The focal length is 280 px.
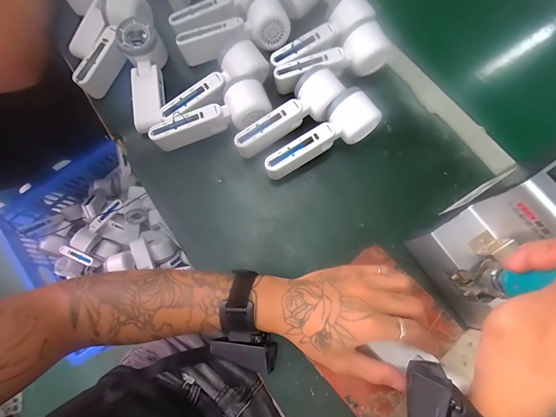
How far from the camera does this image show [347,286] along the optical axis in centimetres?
27.0

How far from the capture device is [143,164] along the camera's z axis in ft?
1.289

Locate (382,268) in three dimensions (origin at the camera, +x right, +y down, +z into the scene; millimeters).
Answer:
(111, 63, 295)

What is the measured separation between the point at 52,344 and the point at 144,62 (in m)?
0.359

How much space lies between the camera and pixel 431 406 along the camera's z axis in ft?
0.715

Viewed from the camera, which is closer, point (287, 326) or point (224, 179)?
point (287, 326)

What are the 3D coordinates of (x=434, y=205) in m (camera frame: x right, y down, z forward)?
(0.213, -0.004, 0.376)

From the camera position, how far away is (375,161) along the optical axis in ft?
1.287

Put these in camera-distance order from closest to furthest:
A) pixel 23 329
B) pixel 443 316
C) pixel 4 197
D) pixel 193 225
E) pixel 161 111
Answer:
1. pixel 23 329
2. pixel 443 316
3. pixel 161 111
4. pixel 193 225
5. pixel 4 197

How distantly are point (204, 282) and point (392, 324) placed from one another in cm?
19.0

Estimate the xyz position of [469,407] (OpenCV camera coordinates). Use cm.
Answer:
(14.6, 15.1, 21.1)

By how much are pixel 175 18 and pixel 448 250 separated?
47.7 centimetres

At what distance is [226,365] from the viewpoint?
1.457 ft

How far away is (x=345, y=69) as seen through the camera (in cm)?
40.5

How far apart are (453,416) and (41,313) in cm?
36.4

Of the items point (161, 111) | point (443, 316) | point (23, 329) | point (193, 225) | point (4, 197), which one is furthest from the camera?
point (4, 197)

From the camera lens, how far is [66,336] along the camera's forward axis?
27.2cm

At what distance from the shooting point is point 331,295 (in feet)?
0.879

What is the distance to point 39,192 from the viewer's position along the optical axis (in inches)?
27.95

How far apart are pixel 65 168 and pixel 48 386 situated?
49.7cm

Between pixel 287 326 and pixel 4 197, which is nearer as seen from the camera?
pixel 287 326

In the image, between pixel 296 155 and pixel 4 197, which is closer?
pixel 296 155

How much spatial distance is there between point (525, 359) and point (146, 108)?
0.456m
